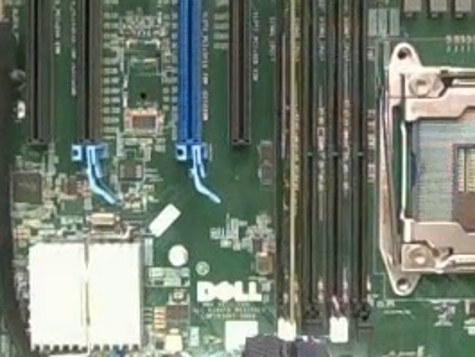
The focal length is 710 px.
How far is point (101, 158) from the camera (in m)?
0.287
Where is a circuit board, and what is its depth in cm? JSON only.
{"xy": [212, 235], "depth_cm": 28.8}
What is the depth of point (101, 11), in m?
0.286
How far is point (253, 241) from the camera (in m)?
0.288
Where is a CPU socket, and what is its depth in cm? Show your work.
Location: (470, 165)
Opposite edges: (472, 69), (472, 273)
Span in the image = 273 - 69 = 204 px
Real span ≈ 8.3 cm
Depth = focal length × real span / span in the image = 710 × 8.3 / 204 = 28.9 cm
